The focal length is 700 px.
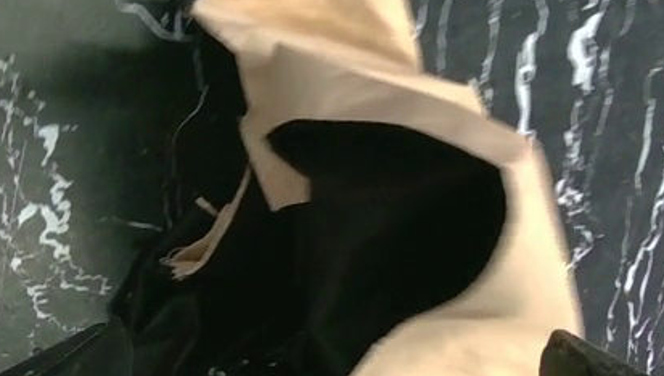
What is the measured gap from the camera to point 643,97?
17.28 inches

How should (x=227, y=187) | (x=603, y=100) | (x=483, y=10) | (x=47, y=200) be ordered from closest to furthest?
(x=47, y=200) < (x=227, y=187) < (x=483, y=10) < (x=603, y=100)

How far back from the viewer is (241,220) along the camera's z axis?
0.24 meters

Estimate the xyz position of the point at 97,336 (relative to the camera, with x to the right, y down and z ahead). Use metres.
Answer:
(-0.044, 0.028, 0.129)

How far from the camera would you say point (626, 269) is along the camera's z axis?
0.48 metres

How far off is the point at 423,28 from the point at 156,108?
125mm

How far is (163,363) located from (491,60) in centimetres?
20.2

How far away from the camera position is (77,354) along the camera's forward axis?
0.387ft

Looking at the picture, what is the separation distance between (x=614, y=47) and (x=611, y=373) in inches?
13.26

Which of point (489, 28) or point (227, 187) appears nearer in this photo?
point (227, 187)

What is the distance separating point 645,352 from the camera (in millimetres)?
549

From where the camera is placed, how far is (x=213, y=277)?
0.778 feet

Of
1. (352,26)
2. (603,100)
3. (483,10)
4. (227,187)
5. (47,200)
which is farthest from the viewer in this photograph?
(603,100)

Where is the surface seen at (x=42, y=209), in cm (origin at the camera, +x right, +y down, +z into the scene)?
(-8.5, 0.7, 20.5)

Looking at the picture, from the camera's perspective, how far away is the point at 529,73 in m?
0.35

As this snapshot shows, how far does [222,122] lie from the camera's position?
240mm

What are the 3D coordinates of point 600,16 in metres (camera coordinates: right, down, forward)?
(0.146, -0.093, 0.384)

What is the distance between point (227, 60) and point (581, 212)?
269 millimetres

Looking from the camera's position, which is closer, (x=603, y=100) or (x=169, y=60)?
(x=169, y=60)

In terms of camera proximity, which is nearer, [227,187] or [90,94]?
[90,94]

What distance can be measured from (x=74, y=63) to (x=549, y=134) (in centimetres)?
25.8

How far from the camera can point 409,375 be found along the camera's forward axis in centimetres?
18.3

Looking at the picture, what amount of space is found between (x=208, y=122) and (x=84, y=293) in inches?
2.69
